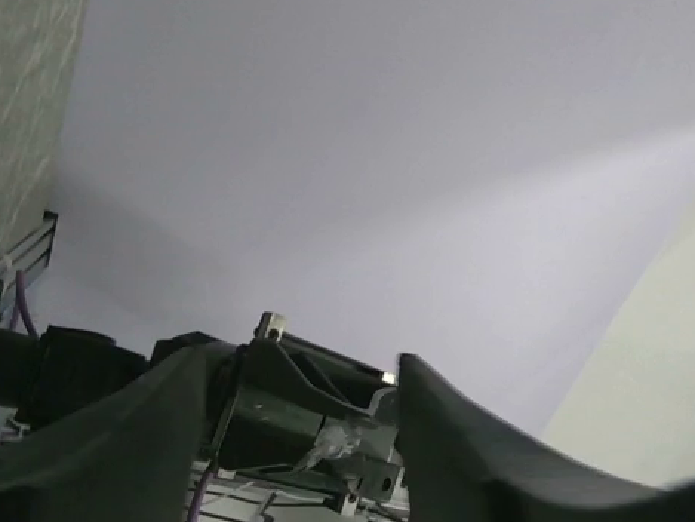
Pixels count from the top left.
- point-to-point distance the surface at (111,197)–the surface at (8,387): 333 millimetres
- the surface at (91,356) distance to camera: 451 millimetres
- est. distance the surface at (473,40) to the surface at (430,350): 423 millimetres
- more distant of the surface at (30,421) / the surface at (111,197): the surface at (111,197)
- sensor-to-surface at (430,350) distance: 859 millimetres
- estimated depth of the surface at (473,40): 733 millimetres
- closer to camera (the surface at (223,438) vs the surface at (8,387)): the surface at (223,438)
